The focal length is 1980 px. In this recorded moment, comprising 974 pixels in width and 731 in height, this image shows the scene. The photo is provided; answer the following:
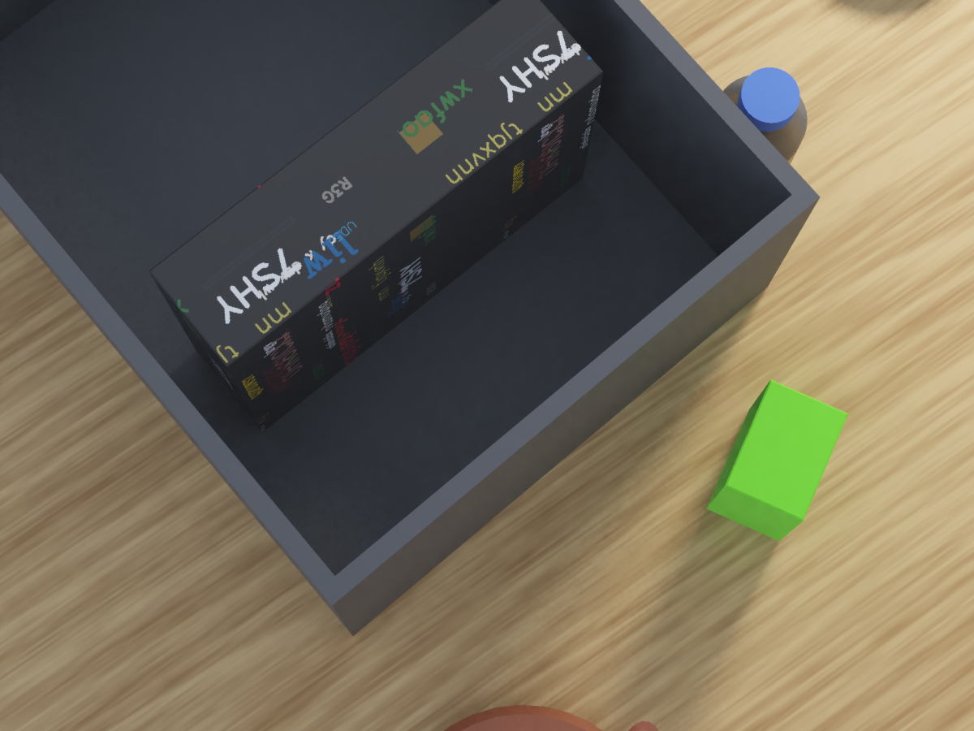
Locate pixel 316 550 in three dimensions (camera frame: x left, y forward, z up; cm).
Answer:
(9.2, 106.9, -10.0)

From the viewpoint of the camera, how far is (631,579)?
3.512 feet

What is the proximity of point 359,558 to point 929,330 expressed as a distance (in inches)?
14.98

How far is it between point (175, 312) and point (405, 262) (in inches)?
4.60

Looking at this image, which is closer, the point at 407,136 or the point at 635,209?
the point at 407,136

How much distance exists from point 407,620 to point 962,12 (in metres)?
0.472

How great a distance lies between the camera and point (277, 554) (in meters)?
1.071

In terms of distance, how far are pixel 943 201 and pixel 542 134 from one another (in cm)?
27.5

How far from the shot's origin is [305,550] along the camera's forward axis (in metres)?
0.902

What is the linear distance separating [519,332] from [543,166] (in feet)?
0.360

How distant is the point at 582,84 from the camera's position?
3.119 feet

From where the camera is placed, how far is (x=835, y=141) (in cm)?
112.5

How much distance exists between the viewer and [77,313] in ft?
3.606

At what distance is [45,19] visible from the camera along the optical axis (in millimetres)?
1133

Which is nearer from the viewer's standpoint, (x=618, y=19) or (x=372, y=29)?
(x=618, y=19)

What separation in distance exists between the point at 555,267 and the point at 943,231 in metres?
0.220

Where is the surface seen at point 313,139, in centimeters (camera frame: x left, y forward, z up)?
(9.8, 111.9, 12.8)

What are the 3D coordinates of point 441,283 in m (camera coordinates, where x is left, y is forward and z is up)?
(0.025, 1.087, 0.045)

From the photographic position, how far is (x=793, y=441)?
3.301ft

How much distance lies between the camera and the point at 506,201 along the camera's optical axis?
1.034 meters
